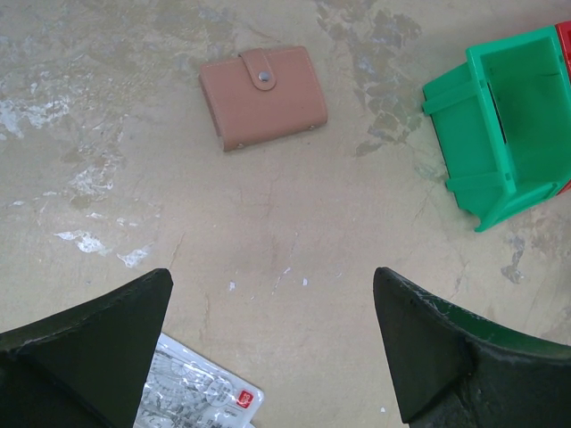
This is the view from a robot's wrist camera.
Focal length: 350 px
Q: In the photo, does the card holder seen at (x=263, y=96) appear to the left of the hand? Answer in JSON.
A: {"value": true}
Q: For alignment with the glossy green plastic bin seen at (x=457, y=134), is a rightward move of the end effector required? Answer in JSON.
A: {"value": true}
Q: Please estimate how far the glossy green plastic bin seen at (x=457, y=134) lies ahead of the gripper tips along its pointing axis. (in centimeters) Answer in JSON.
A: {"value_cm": 22.5}
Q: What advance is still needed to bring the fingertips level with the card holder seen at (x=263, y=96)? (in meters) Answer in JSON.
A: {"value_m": 0.206}
